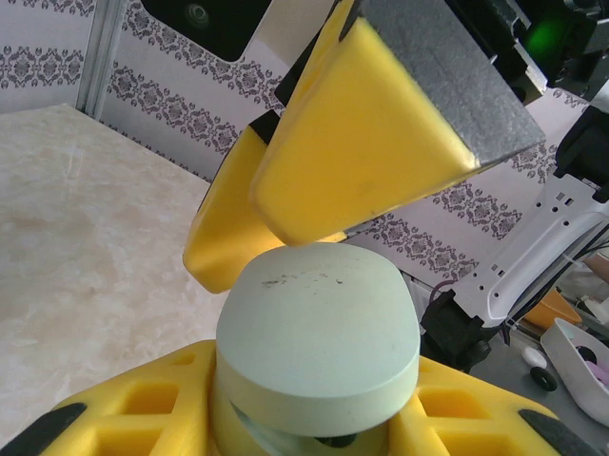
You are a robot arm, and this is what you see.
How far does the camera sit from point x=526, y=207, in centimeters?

73.7 centimeters

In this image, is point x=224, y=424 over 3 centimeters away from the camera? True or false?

True

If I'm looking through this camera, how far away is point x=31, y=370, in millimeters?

320 millimeters

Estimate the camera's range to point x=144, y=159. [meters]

0.709 meters

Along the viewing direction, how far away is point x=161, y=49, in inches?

29.1 inches

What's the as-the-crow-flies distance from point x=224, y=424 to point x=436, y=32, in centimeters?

8.6 centimeters

